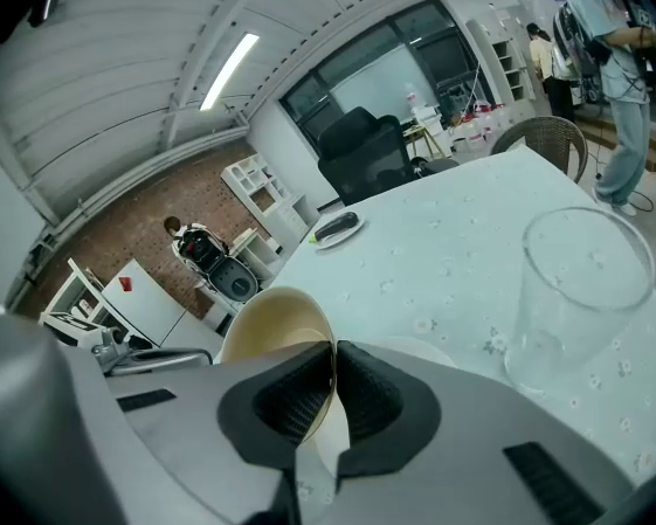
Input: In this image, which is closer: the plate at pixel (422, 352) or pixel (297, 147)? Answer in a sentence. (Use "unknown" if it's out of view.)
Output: Pretty sure it's the plate at pixel (422, 352).
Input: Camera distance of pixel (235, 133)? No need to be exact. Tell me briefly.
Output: Roughly 2.9 metres from the viewpoint.
